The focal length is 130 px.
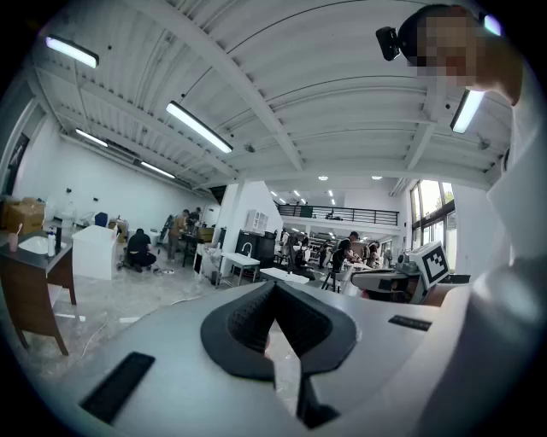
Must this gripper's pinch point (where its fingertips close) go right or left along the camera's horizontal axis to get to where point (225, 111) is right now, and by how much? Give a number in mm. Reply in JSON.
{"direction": "left", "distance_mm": 734}

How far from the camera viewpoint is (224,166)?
10.298 feet

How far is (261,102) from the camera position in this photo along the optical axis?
49.29 inches

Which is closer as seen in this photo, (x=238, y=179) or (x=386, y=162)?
(x=386, y=162)

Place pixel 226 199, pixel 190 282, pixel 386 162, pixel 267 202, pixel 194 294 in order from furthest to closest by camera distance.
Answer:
1. pixel 267 202
2. pixel 226 199
3. pixel 190 282
4. pixel 194 294
5. pixel 386 162

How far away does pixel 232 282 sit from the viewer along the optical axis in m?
2.683

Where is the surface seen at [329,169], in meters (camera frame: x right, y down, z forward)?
(1.003, -0.882, 2.156)

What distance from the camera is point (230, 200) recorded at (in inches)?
156.10

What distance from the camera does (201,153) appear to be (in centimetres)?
254.9

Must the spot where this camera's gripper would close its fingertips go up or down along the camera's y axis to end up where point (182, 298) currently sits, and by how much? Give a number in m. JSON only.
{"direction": "down", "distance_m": 1.296}

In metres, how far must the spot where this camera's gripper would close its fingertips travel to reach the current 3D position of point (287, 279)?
1.918

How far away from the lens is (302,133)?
175.3 centimetres

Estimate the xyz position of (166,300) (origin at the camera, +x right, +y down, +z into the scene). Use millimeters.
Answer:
(-1657, 1280, 1427)

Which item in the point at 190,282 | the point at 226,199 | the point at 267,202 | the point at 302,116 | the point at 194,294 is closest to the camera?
the point at 302,116

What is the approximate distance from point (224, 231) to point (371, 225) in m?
7.218

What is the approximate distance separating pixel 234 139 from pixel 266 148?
2.065ft

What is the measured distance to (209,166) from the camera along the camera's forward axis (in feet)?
11.127

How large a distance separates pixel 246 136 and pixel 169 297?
3.033 meters

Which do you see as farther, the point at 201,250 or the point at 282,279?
the point at 201,250

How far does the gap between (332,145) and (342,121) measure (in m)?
0.500

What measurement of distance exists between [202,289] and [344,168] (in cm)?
356.3

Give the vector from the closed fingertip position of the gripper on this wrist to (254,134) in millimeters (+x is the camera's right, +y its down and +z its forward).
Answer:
(-349, -1488, 1861)

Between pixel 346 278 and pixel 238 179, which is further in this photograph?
pixel 238 179

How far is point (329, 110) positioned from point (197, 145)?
2697 mm

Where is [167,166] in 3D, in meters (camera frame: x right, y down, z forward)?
(-3.562, -1.746, 3.436)

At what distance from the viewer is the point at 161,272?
222.8 centimetres

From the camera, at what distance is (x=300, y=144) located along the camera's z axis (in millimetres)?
2016
